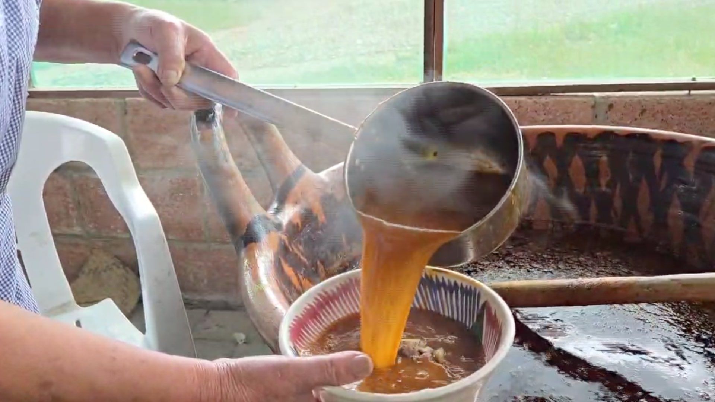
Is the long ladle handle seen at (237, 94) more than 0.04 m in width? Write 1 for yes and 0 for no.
0
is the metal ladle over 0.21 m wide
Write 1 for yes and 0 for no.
0
